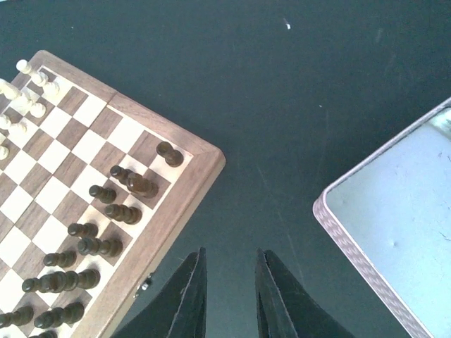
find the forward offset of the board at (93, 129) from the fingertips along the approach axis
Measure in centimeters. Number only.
21.1
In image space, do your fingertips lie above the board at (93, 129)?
no
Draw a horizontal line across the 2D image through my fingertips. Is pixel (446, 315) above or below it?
below
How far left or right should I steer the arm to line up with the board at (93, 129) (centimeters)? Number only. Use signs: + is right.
-14.6
